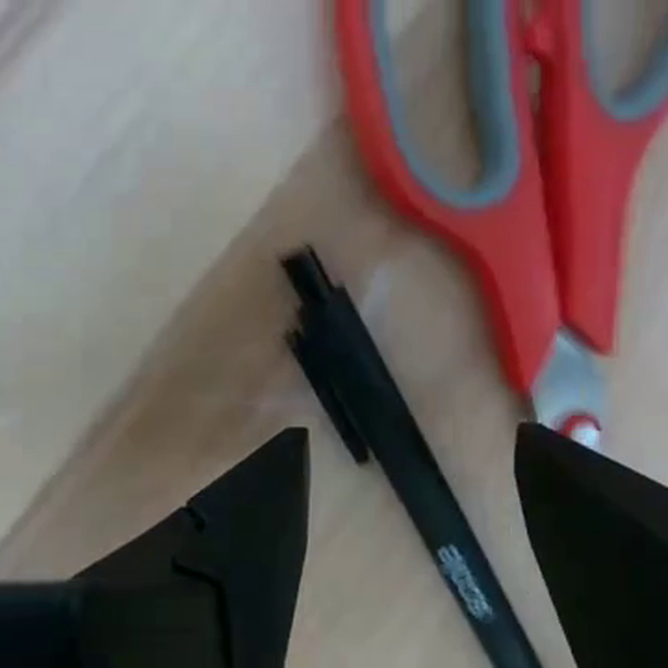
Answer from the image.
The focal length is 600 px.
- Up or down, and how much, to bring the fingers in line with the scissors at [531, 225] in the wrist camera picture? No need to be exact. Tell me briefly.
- Around 38 millimeters up, I think.
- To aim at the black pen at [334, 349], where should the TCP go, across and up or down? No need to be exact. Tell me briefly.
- Just 13 millimeters to the left and 17 millimeters up.
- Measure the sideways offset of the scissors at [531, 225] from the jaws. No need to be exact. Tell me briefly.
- Probably 22 millimeters to the right.
